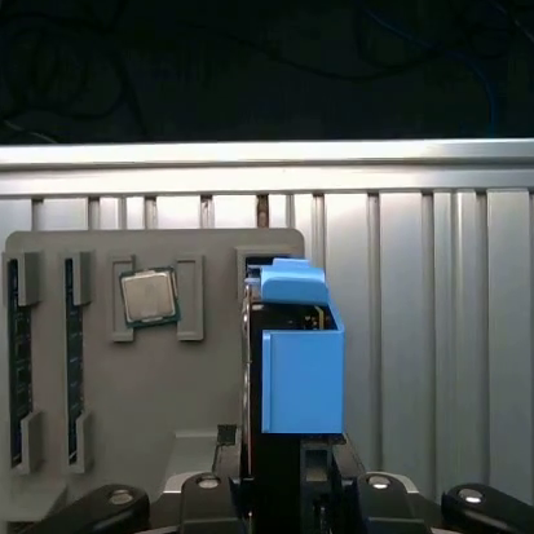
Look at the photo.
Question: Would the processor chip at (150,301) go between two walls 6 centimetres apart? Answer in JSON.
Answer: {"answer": true}

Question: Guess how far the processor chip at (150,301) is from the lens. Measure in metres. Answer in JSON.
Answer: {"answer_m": 0.345}

